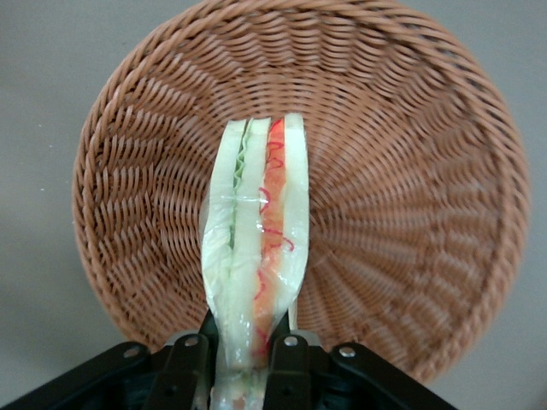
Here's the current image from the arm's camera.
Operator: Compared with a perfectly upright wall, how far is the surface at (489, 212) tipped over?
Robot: About 28°
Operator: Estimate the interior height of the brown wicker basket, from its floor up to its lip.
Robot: About 46mm
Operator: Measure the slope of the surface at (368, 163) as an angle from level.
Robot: About 1°
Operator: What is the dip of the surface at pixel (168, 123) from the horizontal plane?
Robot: About 57°
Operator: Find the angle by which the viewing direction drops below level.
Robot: About 76°
